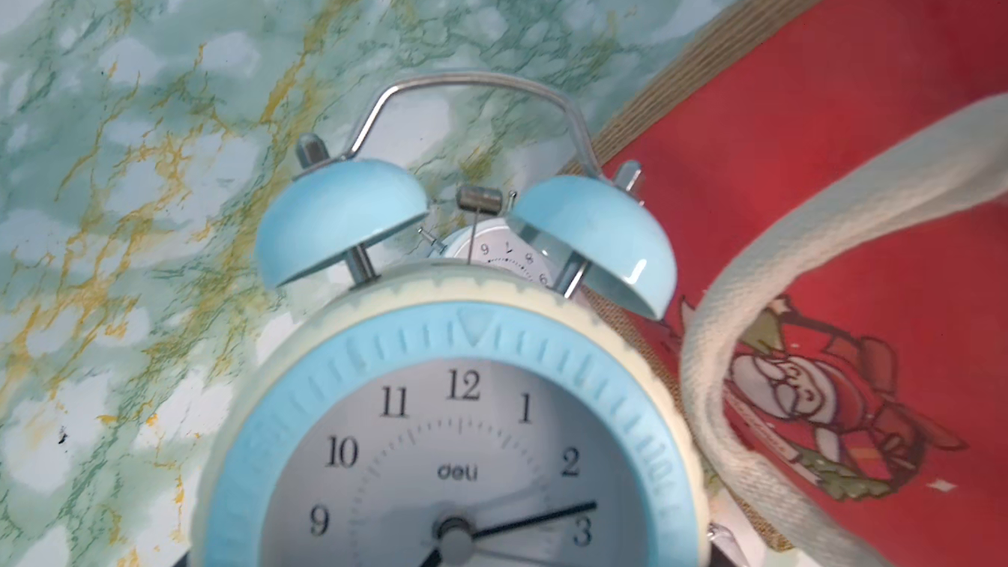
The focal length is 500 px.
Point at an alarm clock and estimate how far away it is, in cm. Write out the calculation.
Pixel: (451, 470)
Endpoints: (231, 410), (677, 410)
Apparent size = 677 − 231 = 446 px
Physical size ≈ 7.0 cm
Distance from the camera = focal length × physical size ÷ apparent size = 500 × 7.0 ÷ 446 = 7.8 cm
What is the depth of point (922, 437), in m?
0.167
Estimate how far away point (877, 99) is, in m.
0.124
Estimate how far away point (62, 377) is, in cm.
26.1
